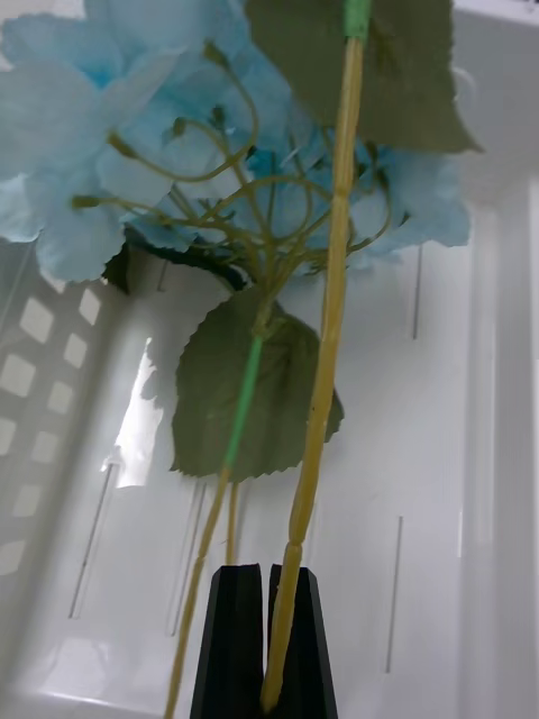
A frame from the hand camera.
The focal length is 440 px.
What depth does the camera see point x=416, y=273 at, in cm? 28.0
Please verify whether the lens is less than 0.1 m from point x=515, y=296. no
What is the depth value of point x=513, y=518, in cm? 22.2
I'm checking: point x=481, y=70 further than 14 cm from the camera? yes
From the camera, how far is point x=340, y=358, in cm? 26.0
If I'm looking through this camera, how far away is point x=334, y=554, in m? 0.229
